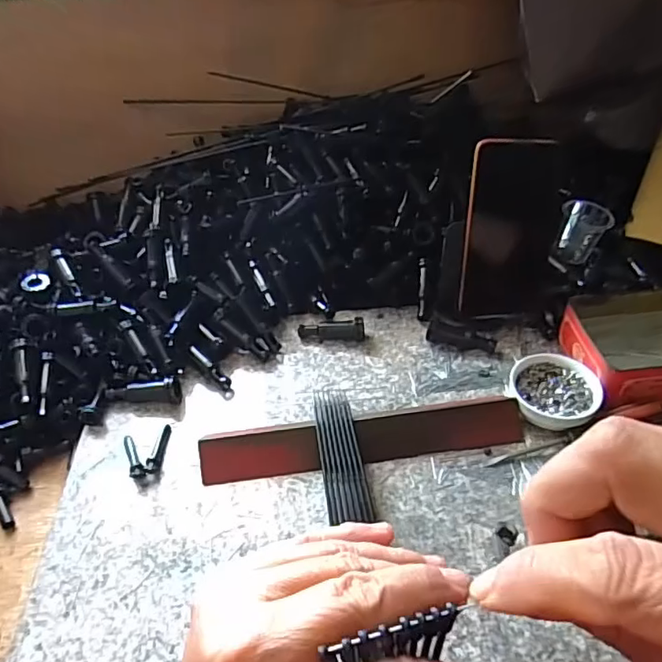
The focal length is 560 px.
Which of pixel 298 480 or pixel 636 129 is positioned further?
pixel 636 129

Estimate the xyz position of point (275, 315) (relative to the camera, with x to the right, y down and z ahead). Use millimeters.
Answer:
(-60, -17, 597)

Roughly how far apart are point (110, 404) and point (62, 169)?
519mm

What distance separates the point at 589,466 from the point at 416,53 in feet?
2.257

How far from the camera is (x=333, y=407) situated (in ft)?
1.482

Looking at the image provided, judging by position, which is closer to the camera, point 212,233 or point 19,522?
point 19,522

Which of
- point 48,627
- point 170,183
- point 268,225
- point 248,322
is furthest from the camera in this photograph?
point 170,183

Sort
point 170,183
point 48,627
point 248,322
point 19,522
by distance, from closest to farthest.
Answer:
point 48,627 → point 19,522 → point 248,322 → point 170,183

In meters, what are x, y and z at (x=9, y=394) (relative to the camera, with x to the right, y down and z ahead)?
(-0.290, 0.057, 0.500)

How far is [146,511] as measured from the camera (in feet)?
1.412

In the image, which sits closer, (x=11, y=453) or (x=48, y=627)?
(x=48, y=627)

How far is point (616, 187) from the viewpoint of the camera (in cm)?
68.1

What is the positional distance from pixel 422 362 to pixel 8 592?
38.8cm

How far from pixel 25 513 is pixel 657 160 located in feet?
2.491

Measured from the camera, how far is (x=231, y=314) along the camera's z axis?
0.549 meters

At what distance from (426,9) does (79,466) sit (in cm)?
64.0

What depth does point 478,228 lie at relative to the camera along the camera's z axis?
85.4cm

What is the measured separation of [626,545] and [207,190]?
588mm

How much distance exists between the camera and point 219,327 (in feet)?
1.801

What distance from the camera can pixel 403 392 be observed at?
50.8 centimetres

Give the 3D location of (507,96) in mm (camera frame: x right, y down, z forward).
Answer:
(217, -289, 686)

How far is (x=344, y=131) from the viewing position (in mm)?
633

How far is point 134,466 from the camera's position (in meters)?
0.451
